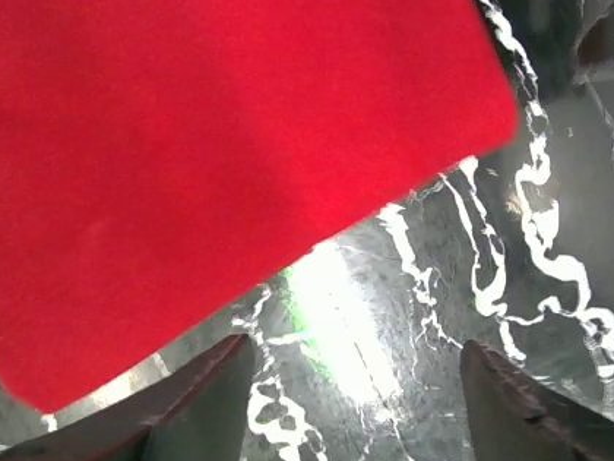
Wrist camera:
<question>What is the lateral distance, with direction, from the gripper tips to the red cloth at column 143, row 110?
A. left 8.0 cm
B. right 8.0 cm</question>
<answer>A</answer>
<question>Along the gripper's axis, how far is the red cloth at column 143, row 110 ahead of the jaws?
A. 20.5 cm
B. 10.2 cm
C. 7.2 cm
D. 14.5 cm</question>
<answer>B</answer>
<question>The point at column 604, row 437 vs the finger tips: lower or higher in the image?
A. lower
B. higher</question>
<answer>A</answer>
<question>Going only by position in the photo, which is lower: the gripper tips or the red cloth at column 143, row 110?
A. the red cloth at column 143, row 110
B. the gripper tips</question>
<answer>B</answer>
